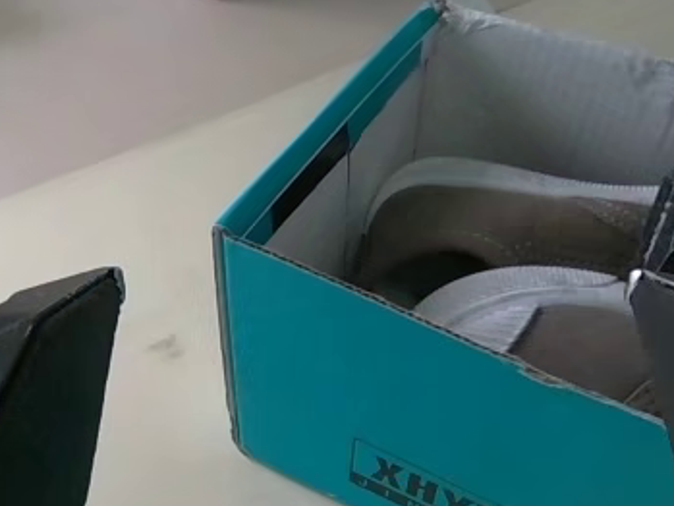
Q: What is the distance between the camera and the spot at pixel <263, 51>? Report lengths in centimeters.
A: 33.7 centimeters.
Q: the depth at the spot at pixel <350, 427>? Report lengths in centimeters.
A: 16.0 centimeters.
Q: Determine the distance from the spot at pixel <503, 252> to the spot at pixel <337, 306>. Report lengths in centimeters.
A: 8.0 centimeters.
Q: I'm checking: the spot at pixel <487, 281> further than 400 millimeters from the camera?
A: No.
